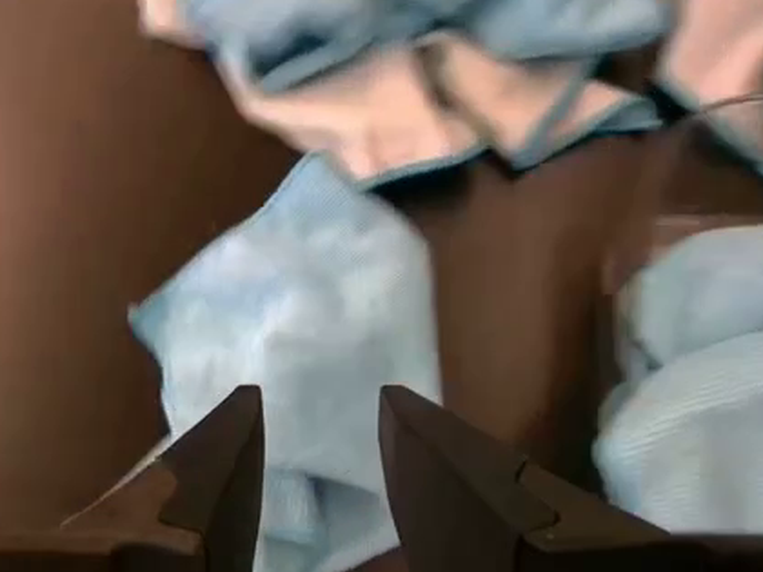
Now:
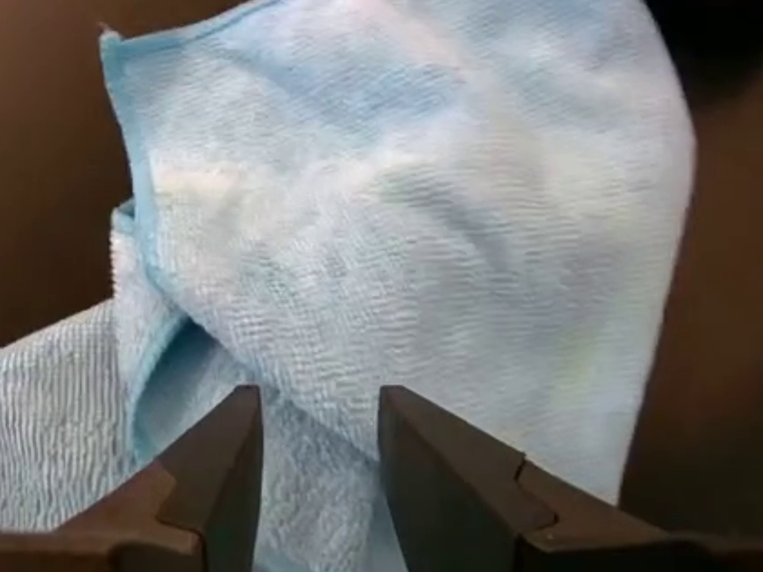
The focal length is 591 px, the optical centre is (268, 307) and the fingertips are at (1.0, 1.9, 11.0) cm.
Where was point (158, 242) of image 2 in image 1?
[180, 405]
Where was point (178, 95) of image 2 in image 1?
[171, 324]
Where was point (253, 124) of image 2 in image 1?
[209, 326]
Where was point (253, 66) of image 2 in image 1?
[199, 296]
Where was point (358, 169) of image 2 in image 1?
[260, 334]
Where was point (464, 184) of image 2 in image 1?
[308, 326]
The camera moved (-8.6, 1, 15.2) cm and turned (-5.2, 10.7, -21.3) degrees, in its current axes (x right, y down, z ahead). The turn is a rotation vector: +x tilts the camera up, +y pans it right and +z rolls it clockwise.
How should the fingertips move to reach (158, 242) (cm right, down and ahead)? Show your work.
Match in image 1: (180, 405)
Lens distortion: small
With the camera's turn undone = (180, 405) rotated by (5.2, -10.7, 21.3) degrees = (45, 294)
Shift in x = 45 − 158 = -113 px
Pixels from centre = 45 − 268 = -223 px
Depth = (focal length × move right − pixels from centre × move ahead) / shift = (591 × (-8.6) − (-223) × 15.2) / (-113) = (-5082.6 − (-3389.6)) / (-113) = -1693 / (-113) = 15.0 cm
Right of the camera = (x − centre x) × depth / focal length = (158 − 268) × 15.0 / 591 = -2.8 cm
Down from the camera = (y − centre y) × depth / focal length = (242 − 307) × 15.0 / 591 = -1.6 cm
Offset = (right, down, depth) − fingertips = (-2.8, -1.6, 15.0) − (1.0, 1.9, 11.0) = (-3.8, -3.5, 4.0) cm
Would the fingertips close on that exact spot? no
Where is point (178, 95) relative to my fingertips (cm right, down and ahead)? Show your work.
Match in image 1: (171, 324)
Lens distortion: small
With the camera's turn undone = (171, 324) rotated by (5.2, -10.7, 21.3) degrees = (65, 211)
Shift in y = 211 − 95 = 116 px
Pixels from centre = 211 − 307 = -96 px
Depth = (focal length × move down − pixels from centre × move ahead) / shift = (591 × 1 − (-96) × 15.2) / 116 = (591 − (-1459.2)) / 116 = 2050.2 / 116 = 17.7 cm
Right of the camera = (x − centre x) × depth / focal length = (178 − 268) × 17.7 / 591 = -2.7 cm
Down from the camera = (y − centre y) × depth / focal length = (95 − 307) × 17.7 / 591 = -6.3 cm
Offset = (right, down, depth) − fingertips = (-2.7, -6.3, 17.7) − (1.0, 1.9, 11.0) = (-3.7, -8.2, 6.7) cm
Would the fingertips close on that exact spot? no
